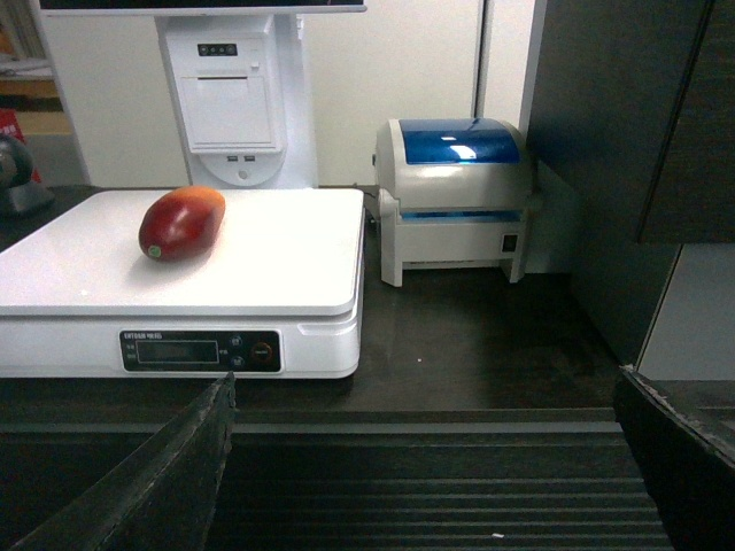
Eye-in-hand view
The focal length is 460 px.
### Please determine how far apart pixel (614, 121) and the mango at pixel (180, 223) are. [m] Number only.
0.344

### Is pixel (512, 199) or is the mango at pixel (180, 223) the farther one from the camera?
pixel (512, 199)

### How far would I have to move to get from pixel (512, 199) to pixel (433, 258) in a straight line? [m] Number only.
0.109

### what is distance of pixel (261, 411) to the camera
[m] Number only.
0.385

